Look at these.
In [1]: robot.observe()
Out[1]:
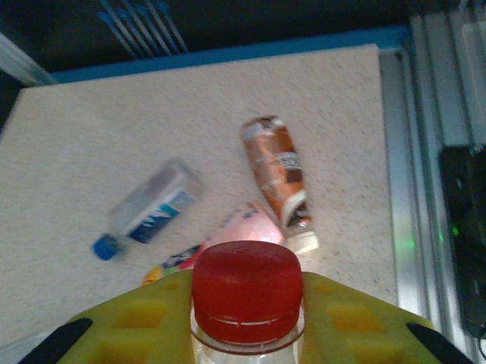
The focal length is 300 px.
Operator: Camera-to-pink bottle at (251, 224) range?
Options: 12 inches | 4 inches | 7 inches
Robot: 12 inches
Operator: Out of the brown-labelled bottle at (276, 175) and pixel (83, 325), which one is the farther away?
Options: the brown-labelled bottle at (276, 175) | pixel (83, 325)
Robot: the brown-labelled bottle at (276, 175)
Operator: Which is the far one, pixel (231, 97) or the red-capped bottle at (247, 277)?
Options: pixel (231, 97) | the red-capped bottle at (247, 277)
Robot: pixel (231, 97)
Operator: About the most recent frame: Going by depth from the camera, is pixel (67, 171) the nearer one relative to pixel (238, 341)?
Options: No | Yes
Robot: No
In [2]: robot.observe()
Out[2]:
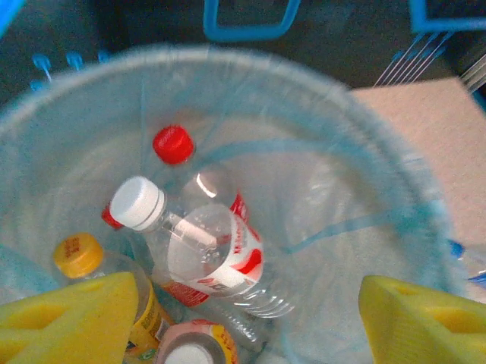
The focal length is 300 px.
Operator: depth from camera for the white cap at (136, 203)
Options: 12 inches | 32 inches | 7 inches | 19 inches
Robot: 7 inches
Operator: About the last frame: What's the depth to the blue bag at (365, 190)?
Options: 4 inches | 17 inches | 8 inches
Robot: 8 inches
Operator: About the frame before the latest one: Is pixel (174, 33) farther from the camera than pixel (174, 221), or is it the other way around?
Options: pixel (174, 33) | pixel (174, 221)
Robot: pixel (174, 33)
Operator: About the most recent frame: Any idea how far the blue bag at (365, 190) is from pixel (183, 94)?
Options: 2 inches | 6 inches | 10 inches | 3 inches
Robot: 6 inches
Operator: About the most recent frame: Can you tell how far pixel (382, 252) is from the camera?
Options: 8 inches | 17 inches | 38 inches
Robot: 8 inches
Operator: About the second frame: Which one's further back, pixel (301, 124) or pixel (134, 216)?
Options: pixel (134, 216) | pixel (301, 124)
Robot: pixel (301, 124)
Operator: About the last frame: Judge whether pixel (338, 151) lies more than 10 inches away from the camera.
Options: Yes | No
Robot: No
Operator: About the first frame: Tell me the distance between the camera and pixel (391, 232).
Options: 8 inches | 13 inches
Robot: 13 inches
